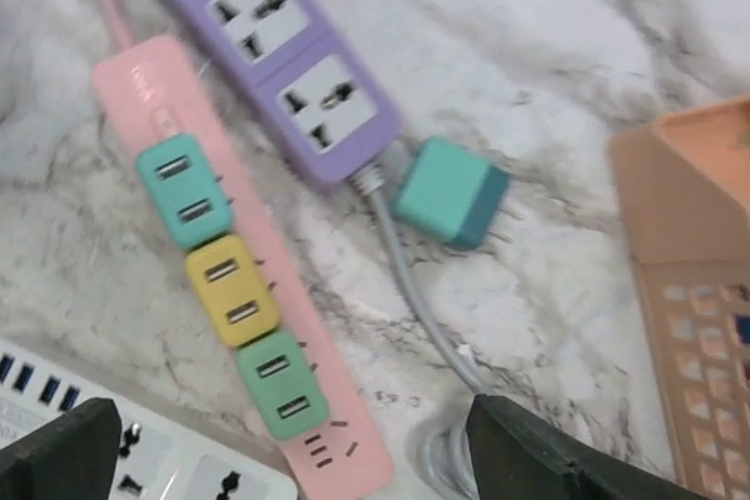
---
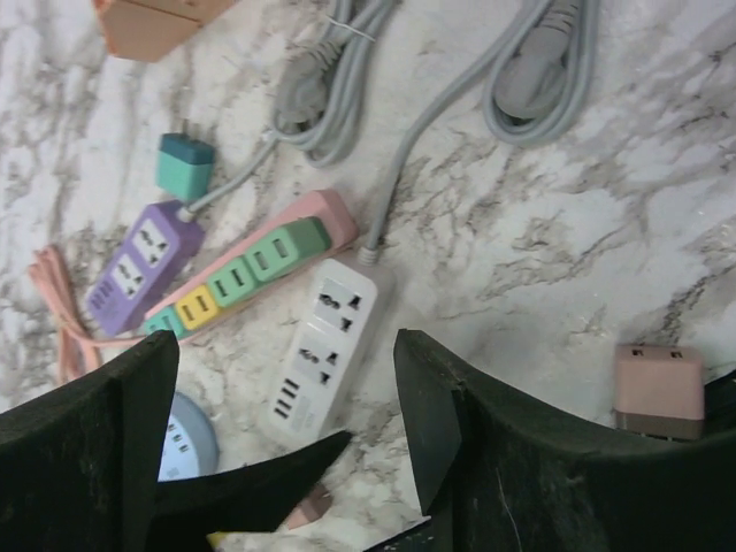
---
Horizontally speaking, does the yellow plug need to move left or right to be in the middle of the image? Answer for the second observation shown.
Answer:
Right.
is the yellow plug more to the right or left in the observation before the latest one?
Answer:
Left.
